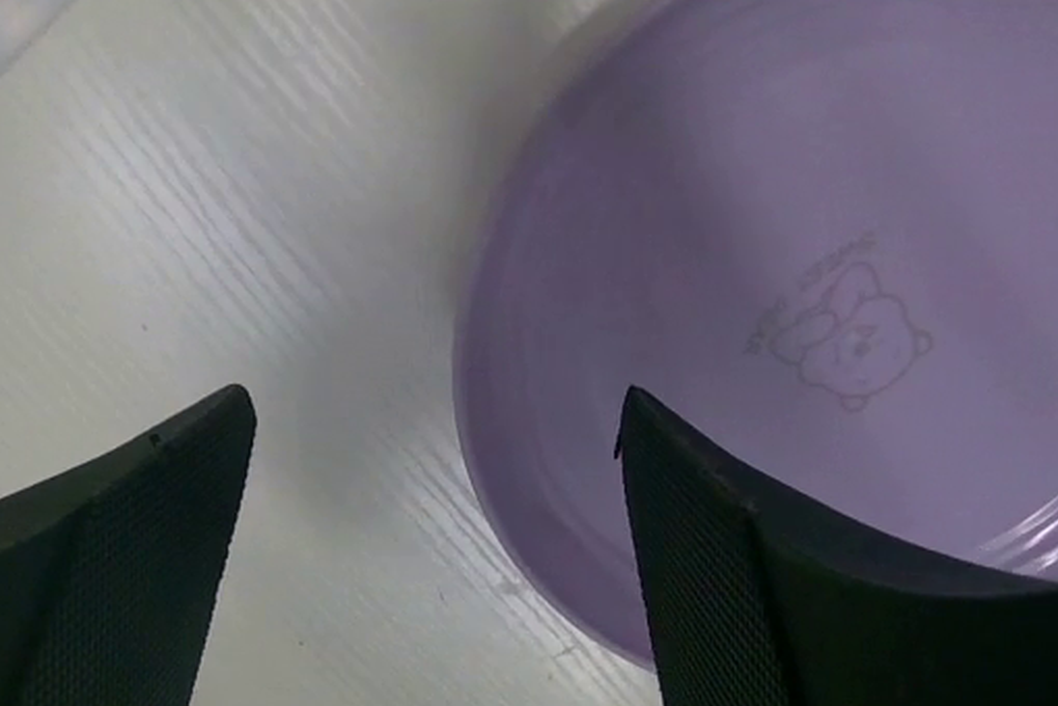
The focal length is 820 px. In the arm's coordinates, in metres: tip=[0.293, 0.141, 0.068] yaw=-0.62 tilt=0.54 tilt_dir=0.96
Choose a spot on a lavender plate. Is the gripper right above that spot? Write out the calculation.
Lavender plate: at (822, 212)
Spot straight below the gripper: (442, 298)
Offset right in the image ≈ 0.089 m
Offset up in the image ≈ 0.024 m
Image right, in the arm's axes = (cos(yaw), sin(yaw)) = (cos(-0.62), sin(-0.62)) = (0.814, -0.581)
Image up, in the arm's axes = (-sin(yaw), cos(yaw)) = (0.581, 0.814)
Move = offset right × image right + offset up × image up = 0.089 × (0.814, -0.581) + 0.024 × (0.581, 0.814) = (0.086, -0.032) m
Target = tip + move = (0.293, 0.141) + (0.086, -0.032) = (0.379, 0.109) m
Distance to move = √(0.086² + (-0.032)²) = 0.092 m
Lined up (within 0.02 m)? 0.092 ≥ 0.02, so no
